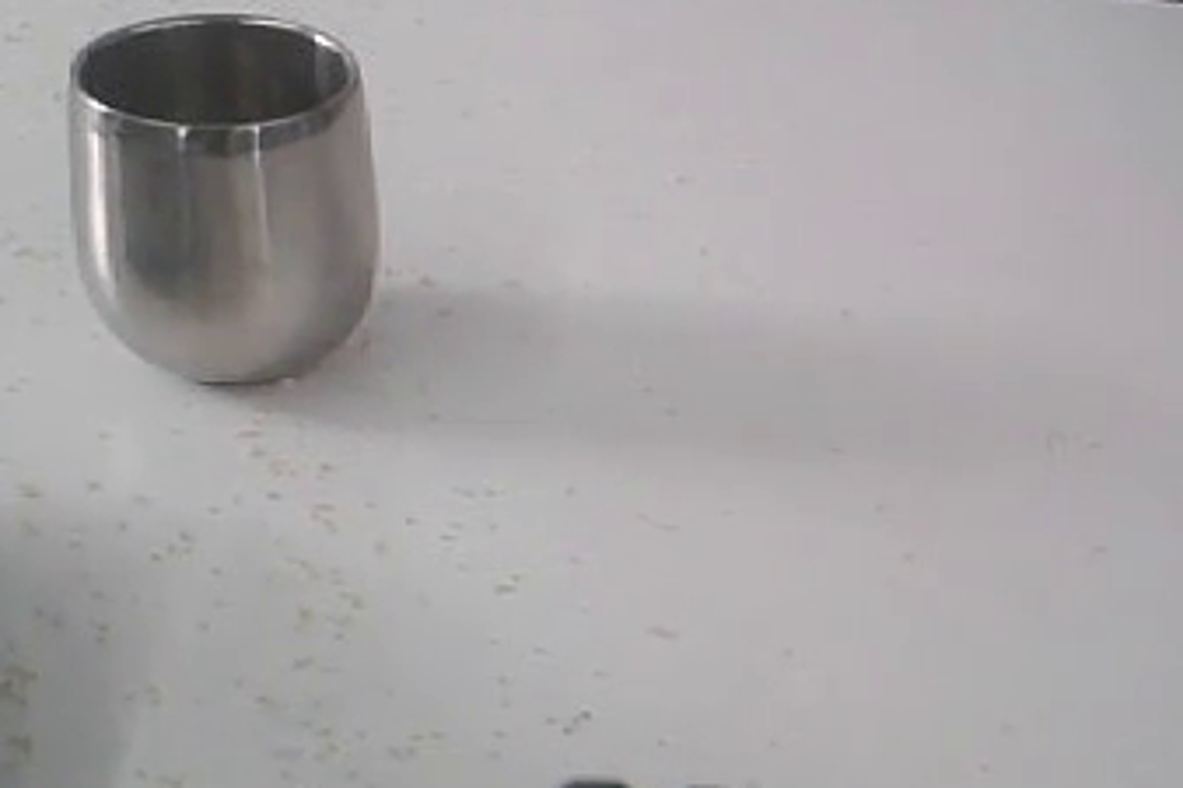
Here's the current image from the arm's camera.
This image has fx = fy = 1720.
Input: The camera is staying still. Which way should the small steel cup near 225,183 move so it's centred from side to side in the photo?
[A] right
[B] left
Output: A
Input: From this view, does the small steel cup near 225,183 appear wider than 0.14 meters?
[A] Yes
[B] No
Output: B
